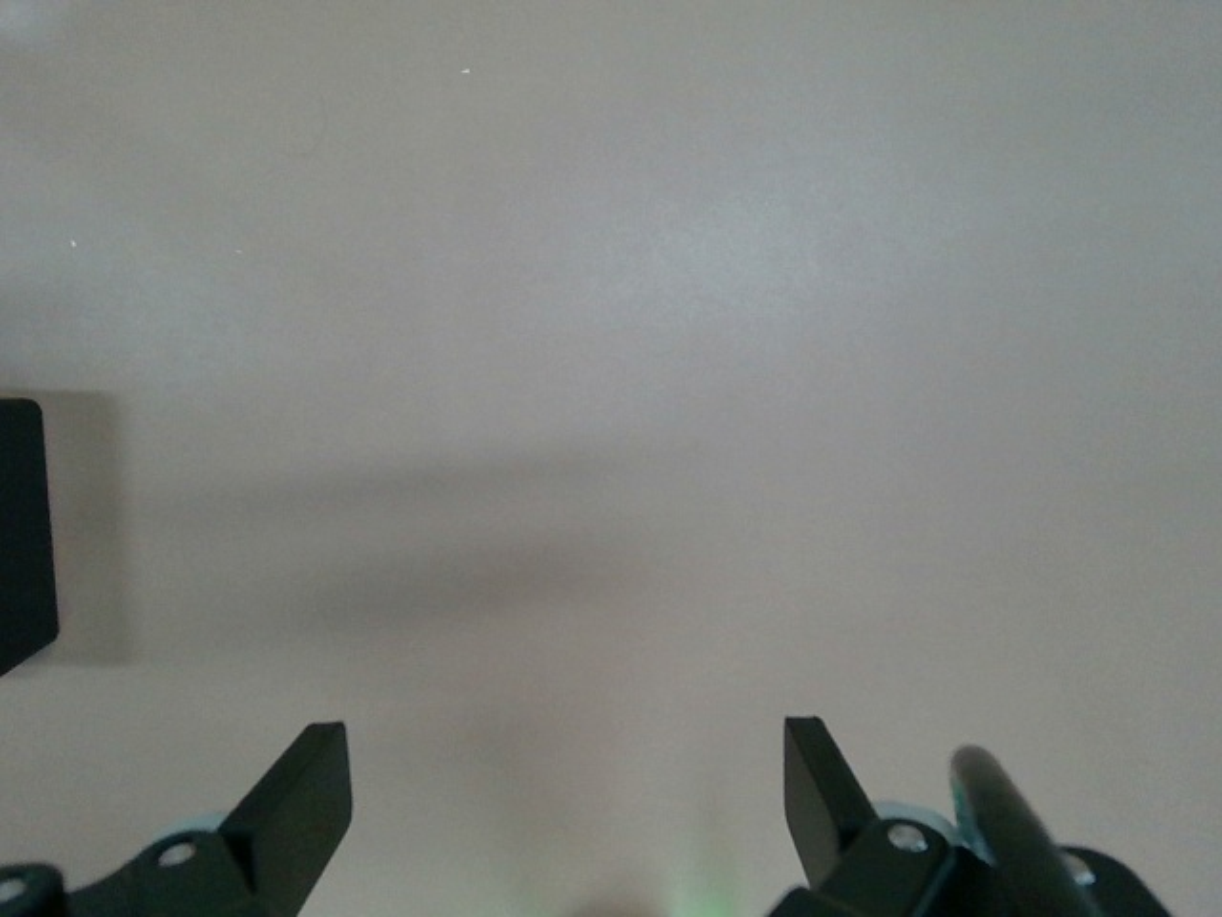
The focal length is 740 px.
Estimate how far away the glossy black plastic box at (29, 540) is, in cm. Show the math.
Real size ≈ 21.9 cm
Opposite edges: (29, 400), (29, 658)
Size in pixels = 658 - 400 = 258 px
Depth = focal length · real size / size in pixels = 740 · 21.9 / 258 = 62.8 cm
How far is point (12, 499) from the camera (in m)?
0.608
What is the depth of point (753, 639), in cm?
66.4
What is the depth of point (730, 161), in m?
0.606
